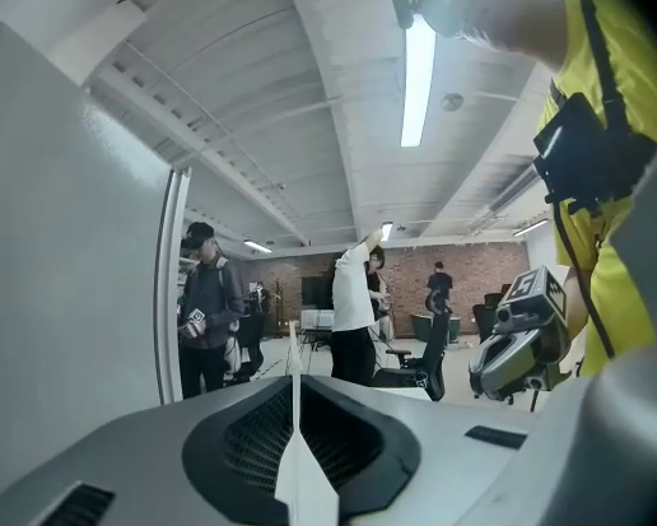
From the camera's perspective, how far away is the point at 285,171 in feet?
8.831

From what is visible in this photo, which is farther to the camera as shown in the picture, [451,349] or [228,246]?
[228,246]

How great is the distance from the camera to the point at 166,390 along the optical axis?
10.98 inches

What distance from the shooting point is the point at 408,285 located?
16.381ft

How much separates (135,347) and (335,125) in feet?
7.048

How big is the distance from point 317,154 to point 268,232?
2903 millimetres

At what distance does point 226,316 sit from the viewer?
1.160 meters

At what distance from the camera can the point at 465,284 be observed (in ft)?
15.529

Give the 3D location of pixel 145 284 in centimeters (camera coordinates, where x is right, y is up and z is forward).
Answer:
(-36.7, -3.8, 28.5)

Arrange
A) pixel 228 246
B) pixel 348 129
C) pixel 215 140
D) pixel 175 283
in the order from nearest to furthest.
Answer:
pixel 175 283 < pixel 215 140 < pixel 348 129 < pixel 228 246

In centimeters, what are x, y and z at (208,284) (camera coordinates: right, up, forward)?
(-82.9, -14.3, 116.5)

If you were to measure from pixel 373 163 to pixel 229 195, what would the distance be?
246.1cm

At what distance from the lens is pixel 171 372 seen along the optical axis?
0.985 ft

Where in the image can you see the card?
[294, 348]

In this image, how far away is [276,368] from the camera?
2.886m

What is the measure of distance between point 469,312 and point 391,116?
5008mm

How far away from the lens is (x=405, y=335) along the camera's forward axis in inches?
187.76

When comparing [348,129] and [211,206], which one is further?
[211,206]
